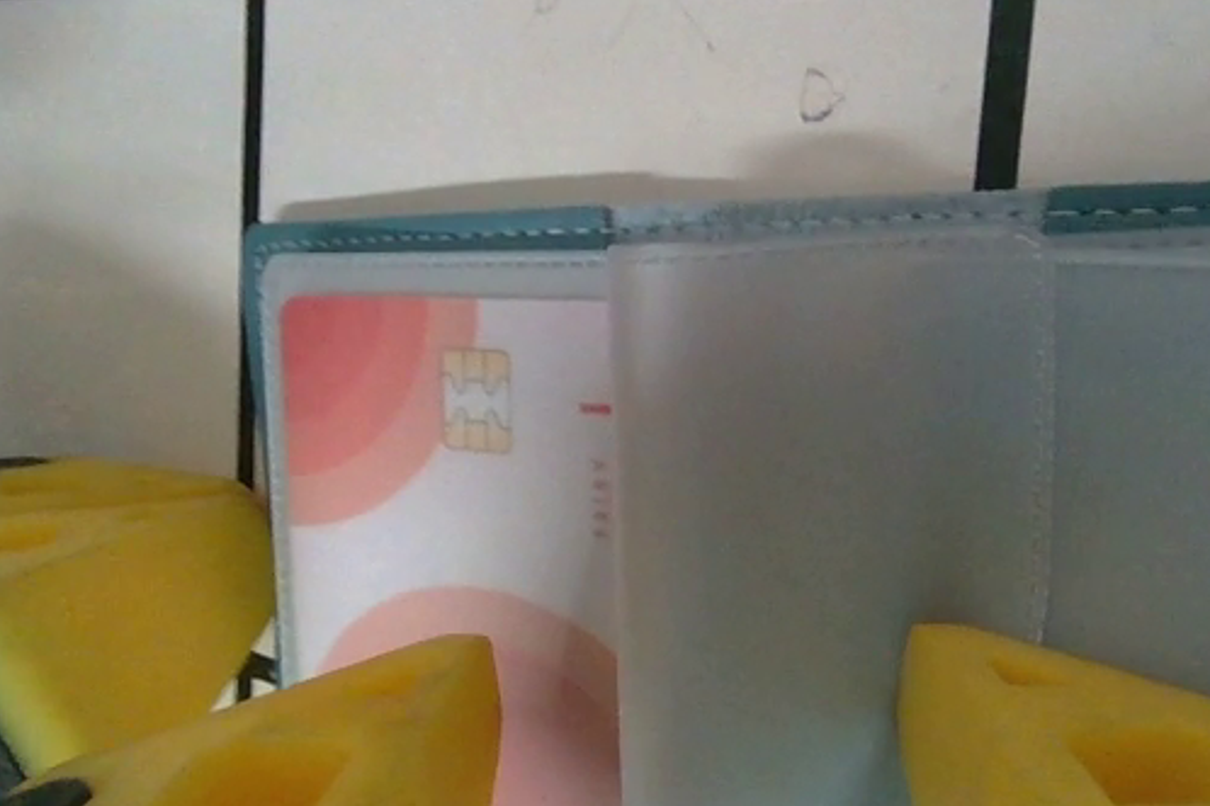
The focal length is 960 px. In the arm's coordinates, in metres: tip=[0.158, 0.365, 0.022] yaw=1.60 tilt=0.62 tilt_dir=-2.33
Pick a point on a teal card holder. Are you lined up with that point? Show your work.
Teal card holder: pixel (423, 231)
Going straight down, the gripper lands at: (698, 684)
Offset right in the image ≈ -0.036 m
Offset up in the image ≈ 0.046 m
Image right, in the arm's axes = (cos(yaw), sin(yaw)) = (cos(1.60), sin(1.60)) = (-0.029, 1.000)
Image up, in the arm's axes = (-sin(yaw), cos(yaw)) = (-1.000, -0.029)
Move = offset right × image right + offset up × image up = -0.036 × (-0.029, 1.000) + 0.046 × (-1.000, -0.029) = (-0.045, -0.037) m
Goal = tip + move = (0.158, 0.365) + (-0.045, -0.037) = (0.113, 0.328) m
Length of the move = √((-0.045)² + (-0.037)²) = 0.058 m
Lined up (within 0.02 m)? 0.058 ≥ 0.02, so no
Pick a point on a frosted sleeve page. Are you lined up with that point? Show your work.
Frosted sleeve page: pixel (824, 540)
Going straight down, the gripper lands at: (698, 684)
Offset right in the image ≈ 0.013 m
Offset up in the image ≈ 0.016 m
Image right, in the arm's axes = (cos(yaw), sin(yaw)) = (cos(1.60), sin(1.60)) = (-0.029, 1.000)
Image up, in the arm's axes = (-sin(yaw), cos(yaw)) = (-1.000, -0.029)
Move = offset right × image right + offset up × image up = 0.013 × (-0.029, 1.000) + 0.016 × (-1.000, -0.029) = (-0.016, 0.013) m
Goal = tip + move = (0.158, 0.365) + (-0.016, 0.013) = (0.142, 0.378) m
Length of the move = √((-0.016)² + 0.013²) = 0.021 m
Lined up (within 0.02 m)? 0.021 ≥ 0.02, so no
